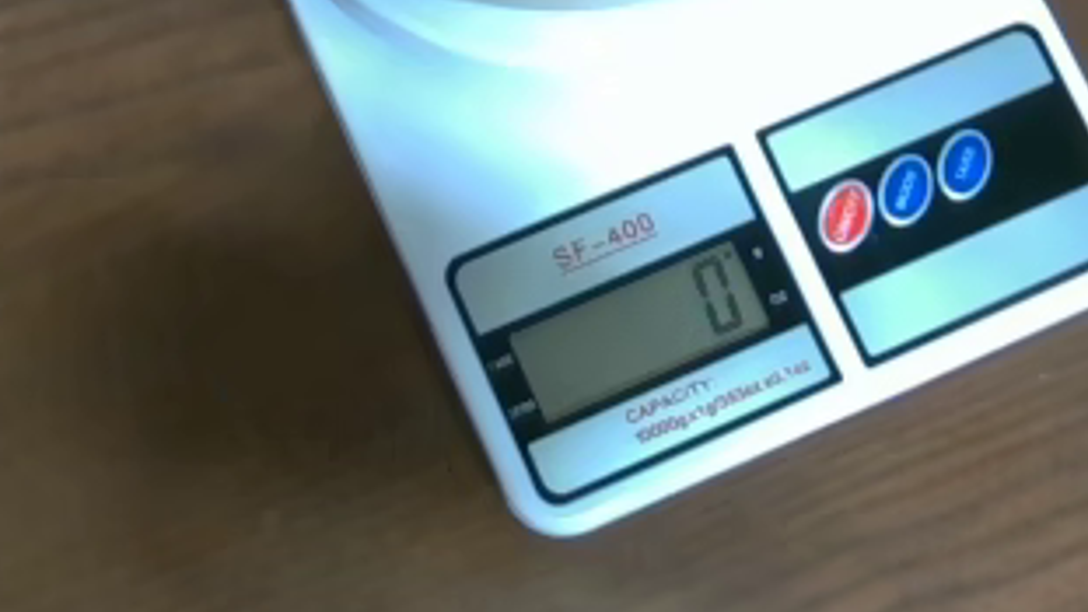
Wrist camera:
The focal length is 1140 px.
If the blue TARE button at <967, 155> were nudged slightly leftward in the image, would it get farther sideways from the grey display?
no
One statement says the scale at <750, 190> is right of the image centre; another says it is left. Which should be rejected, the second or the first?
the second
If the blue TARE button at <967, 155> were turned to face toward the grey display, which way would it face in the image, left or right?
left
